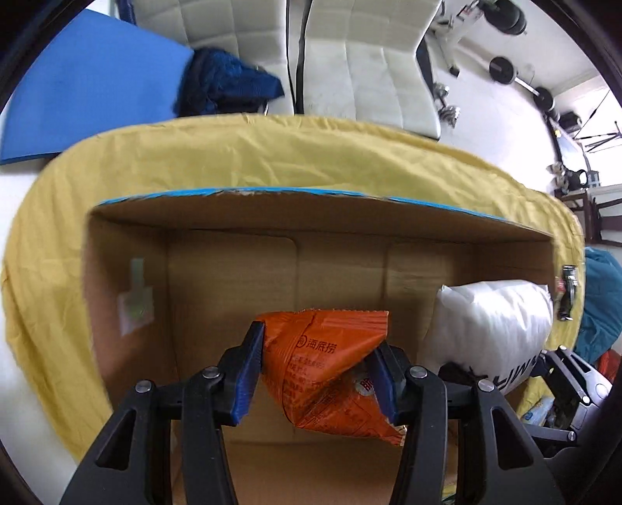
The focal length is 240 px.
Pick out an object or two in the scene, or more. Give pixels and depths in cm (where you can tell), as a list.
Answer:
- open cardboard box (233, 272): 19.3 cm
- yellow cloth (233, 163)
- orange snack packet (327, 361): 8.8 cm

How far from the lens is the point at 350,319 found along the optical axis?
3.94 inches

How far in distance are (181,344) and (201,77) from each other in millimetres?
559

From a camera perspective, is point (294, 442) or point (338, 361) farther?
point (294, 442)

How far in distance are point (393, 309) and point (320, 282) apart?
0.244 ft

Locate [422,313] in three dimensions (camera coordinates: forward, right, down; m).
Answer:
(0.214, 0.109, 0.049)

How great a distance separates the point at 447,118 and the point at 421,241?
119.4 centimetres

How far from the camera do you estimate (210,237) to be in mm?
189

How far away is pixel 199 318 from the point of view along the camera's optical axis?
0.192 metres

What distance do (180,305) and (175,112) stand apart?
0.473m

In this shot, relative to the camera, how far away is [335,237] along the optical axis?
20.1cm

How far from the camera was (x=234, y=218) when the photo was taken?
5.84 inches

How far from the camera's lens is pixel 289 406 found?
0.088 meters

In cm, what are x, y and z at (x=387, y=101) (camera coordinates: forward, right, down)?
(52.9, 21.1, -45.0)

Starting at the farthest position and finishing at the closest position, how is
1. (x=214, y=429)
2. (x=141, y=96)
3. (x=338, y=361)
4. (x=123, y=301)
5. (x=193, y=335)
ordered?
(x=141, y=96)
(x=193, y=335)
(x=123, y=301)
(x=338, y=361)
(x=214, y=429)

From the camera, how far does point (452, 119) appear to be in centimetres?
91.6

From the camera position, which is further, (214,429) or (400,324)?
(400,324)

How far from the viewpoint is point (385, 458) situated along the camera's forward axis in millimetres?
194
